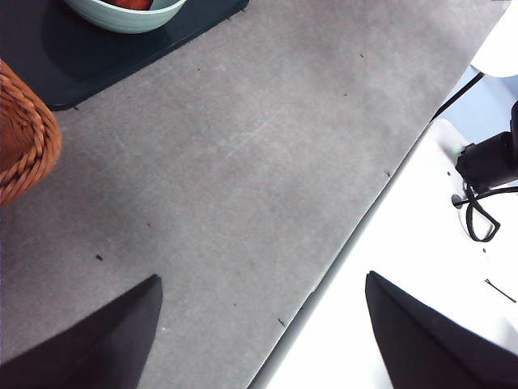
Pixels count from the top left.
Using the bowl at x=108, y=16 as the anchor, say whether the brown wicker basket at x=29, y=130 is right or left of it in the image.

left

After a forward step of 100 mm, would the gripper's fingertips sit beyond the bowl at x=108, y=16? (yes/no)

No.

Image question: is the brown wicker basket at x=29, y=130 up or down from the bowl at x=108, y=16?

down

